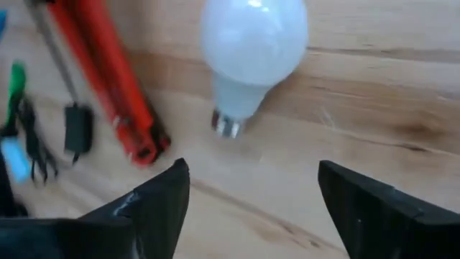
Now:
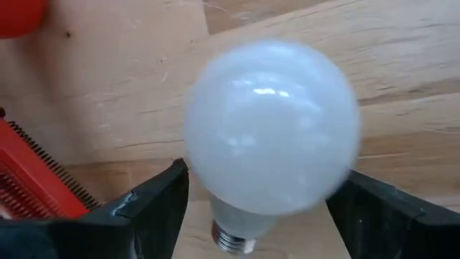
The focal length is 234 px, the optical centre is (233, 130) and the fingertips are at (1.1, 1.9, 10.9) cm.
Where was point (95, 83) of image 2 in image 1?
out of view
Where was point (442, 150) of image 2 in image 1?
[389, 101]
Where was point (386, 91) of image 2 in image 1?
[367, 47]
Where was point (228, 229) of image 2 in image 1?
[223, 108]
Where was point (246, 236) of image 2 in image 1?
[235, 114]
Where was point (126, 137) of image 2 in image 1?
[173, 37]
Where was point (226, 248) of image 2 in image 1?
[221, 130]
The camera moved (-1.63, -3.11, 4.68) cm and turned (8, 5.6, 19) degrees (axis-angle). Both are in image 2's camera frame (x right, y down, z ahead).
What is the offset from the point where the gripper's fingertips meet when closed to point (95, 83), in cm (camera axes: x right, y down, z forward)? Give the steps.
Same point in image 1: out of view, so can't triangulate
Depth by eye ≈ 14.0 cm
Right of the camera ≈ -8.4 cm
Down from the camera ≈ -2.9 cm
From the fingertips = (right, down, depth) - fingertips = (-8.4, -2.9, 14.0) - (1.1, 1.9, 10.9) = (-9.5, -4.8, 3.1) cm
Between the fingers? no
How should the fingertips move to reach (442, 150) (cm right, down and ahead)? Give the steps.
Same point in image 1: (389, 101)
Lens distortion: small
Corrected for the turn = (389, 101) rotated by (-8, -5.6, -19) degrees = (344, 92)
Disparity in x = 344 - 442 = -98 px
Pixels from centre = 344 - 233 = 111 px
Depth = (focal length × move right - pixels from centre × move ahead) / disparity = (234 × (-1.63) - 111 × 4.68) / (-98) = (-381.42 - 519.48) / (-98) = -900.9 / (-98) = 9.2 cm
Right of the camera = (x - centre x) × depth / focal length = (442 - 233) × 9.2 / 234 = 8.2 cm
Down from the camera = (y - centre y) × depth / focal length = (150 - 130) × 9.2 / 234 = 0.8 cm
From the fingertips = (right, down, depth) - fingertips = (8.2, 0.8, 9.2) - (1.1, 1.9, 10.9) = (7.1, -1.1, -1.7) cm
Between the fingers? no
